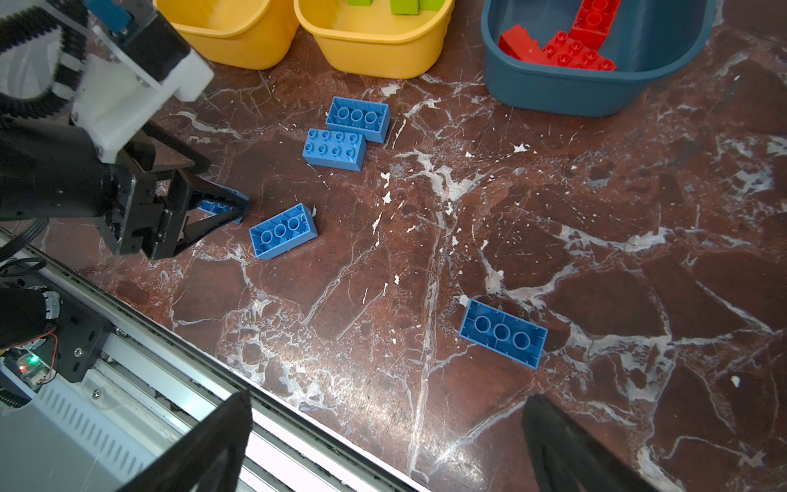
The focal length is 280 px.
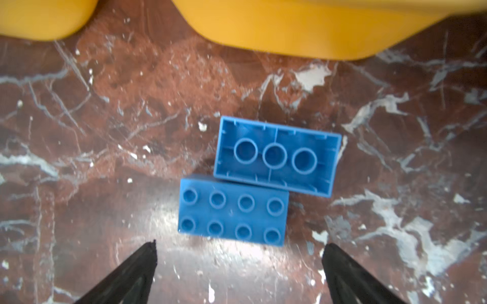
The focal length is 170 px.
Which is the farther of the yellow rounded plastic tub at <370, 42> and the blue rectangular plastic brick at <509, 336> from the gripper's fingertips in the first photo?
The yellow rounded plastic tub
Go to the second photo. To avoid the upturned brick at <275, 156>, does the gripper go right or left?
Left
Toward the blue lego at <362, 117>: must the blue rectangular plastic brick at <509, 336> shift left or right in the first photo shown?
Left
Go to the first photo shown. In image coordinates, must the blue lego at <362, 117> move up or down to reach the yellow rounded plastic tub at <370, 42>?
Up
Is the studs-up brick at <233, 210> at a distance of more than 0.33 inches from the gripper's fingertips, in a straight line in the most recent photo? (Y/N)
Y
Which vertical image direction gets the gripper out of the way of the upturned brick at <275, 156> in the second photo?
Down
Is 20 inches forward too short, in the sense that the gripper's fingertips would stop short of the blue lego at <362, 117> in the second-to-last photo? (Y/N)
N
